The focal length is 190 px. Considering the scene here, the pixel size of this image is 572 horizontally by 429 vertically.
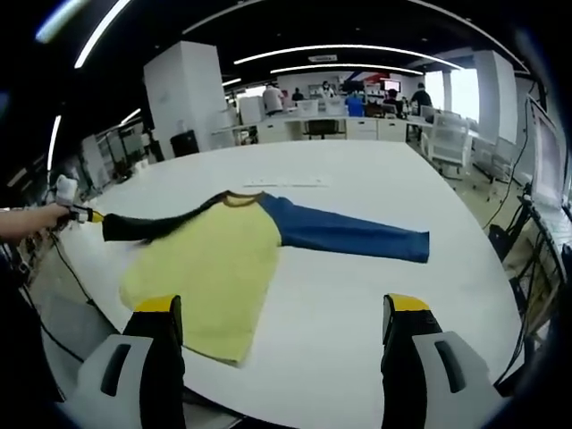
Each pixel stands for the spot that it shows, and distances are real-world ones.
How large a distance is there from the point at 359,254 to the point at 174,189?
2.542ft

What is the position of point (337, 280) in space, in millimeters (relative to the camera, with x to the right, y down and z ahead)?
(88, 104, 281)

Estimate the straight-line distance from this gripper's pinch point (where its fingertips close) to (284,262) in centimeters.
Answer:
20.7

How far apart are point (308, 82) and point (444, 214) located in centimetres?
676.0

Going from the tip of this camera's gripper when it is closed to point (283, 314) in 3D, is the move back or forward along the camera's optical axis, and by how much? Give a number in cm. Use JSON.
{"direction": "forward", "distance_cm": 11.9}

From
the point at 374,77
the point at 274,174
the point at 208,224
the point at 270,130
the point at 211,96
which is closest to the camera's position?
the point at 208,224

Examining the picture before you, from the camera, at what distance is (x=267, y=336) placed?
21.9cm

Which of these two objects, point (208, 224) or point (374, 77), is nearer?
point (208, 224)

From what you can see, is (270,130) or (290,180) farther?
(270,130)

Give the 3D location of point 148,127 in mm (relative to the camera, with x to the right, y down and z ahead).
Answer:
(-2535, -1666, 2647)

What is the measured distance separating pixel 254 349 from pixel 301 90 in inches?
276.04

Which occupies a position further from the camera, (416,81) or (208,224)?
(416,81)

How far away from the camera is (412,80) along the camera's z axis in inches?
147.54

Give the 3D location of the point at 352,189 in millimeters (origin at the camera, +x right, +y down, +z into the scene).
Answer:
(202, -75, 515)

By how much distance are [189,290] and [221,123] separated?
2.744m

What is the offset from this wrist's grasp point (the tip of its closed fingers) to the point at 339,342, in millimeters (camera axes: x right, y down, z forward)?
(62, 109, 68)

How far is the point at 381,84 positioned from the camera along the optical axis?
3.596 m

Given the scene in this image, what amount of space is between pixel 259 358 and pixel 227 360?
0.045 m

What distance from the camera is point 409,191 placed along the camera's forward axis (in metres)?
0.458

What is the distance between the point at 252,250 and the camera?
363mm

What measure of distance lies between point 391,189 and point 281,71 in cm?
689.8

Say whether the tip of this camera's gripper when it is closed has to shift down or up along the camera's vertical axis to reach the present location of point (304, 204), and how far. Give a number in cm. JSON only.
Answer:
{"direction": "up", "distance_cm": 8.3}

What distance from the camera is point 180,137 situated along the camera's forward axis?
2403 millimetres

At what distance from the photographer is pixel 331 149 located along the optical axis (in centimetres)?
84.6

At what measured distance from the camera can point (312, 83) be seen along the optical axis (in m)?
5.314

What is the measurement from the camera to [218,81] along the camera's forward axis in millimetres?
2722

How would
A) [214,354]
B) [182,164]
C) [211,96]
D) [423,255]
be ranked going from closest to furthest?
[214,354] < [423,255] < [182,164] < [211,96]
